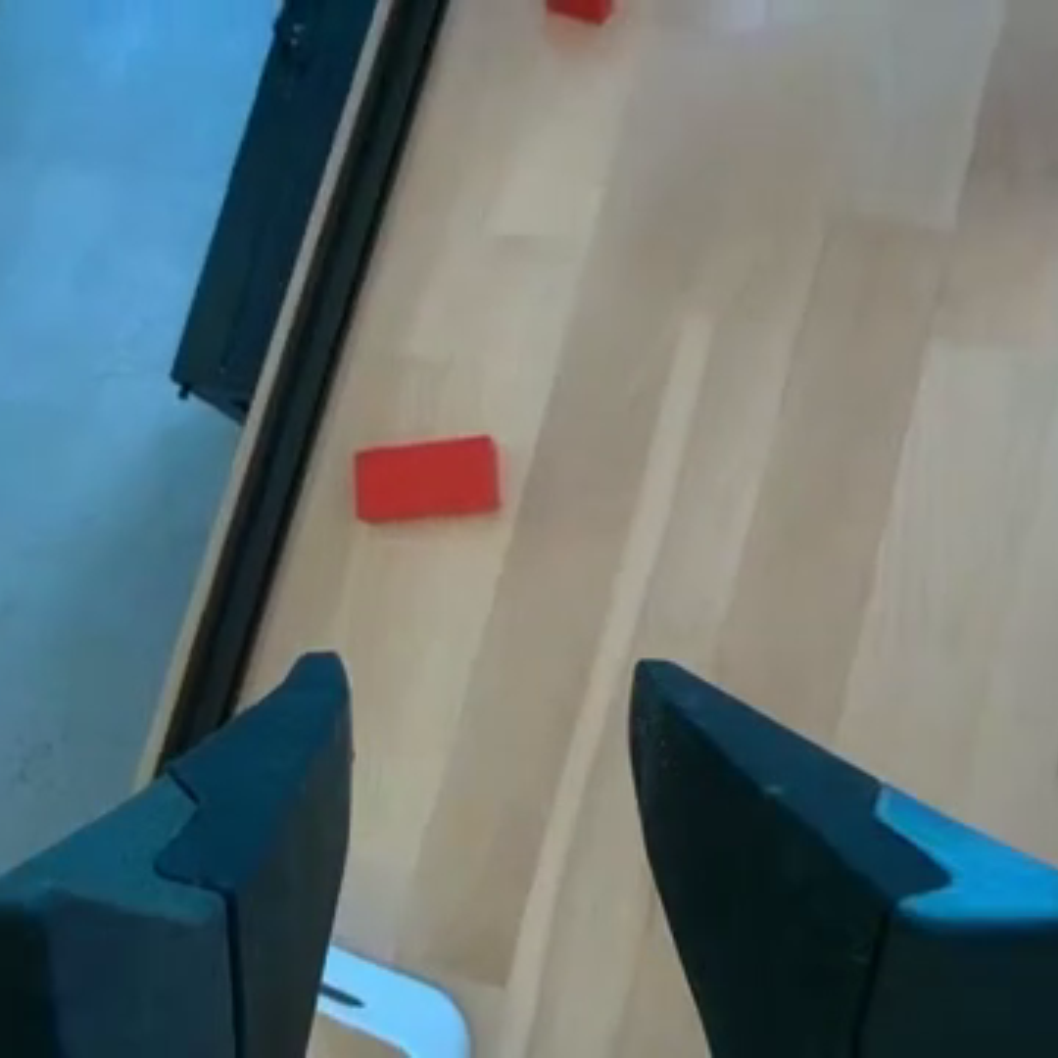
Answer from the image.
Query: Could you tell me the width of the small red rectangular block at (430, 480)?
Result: I'd say 3.2 cm.
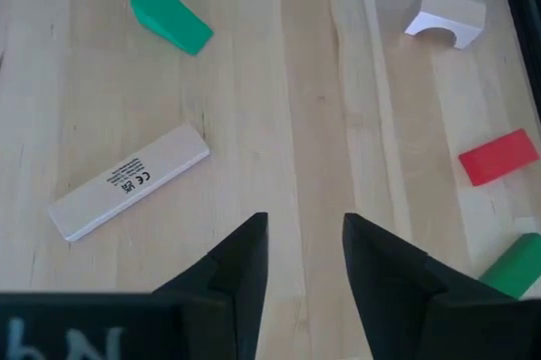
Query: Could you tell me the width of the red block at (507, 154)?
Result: I'd say 2.9 cm.
